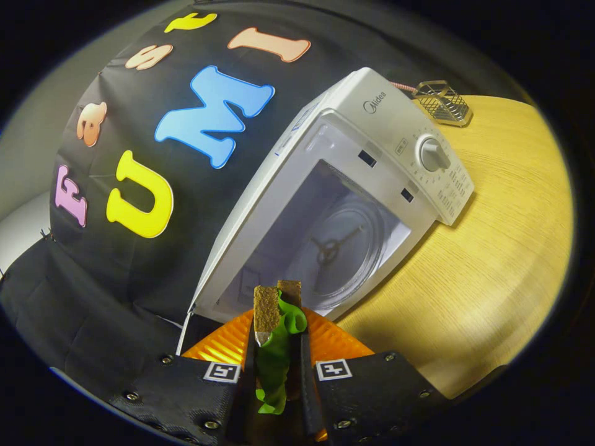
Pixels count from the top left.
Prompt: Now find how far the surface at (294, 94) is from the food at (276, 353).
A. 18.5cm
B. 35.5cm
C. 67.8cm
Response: C

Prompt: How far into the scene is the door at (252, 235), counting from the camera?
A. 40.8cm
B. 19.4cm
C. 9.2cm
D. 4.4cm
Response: B

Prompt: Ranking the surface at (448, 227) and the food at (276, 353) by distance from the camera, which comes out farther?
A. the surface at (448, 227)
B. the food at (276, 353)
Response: A

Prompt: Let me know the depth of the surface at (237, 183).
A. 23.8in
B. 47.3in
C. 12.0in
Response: A

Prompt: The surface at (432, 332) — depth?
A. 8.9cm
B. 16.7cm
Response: B

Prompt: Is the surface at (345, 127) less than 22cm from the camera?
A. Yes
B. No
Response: A

